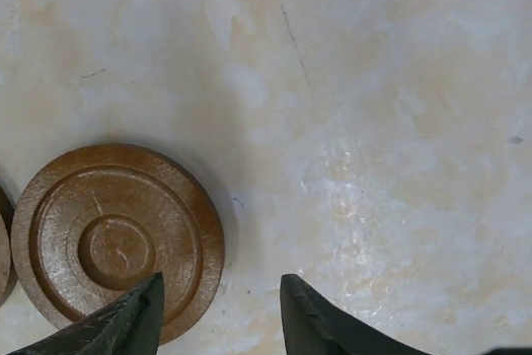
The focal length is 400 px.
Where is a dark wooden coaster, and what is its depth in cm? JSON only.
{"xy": [111, 215], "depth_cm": 19.8}
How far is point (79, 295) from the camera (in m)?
0.215
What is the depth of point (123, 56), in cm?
18.8
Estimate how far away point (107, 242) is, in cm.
20.4
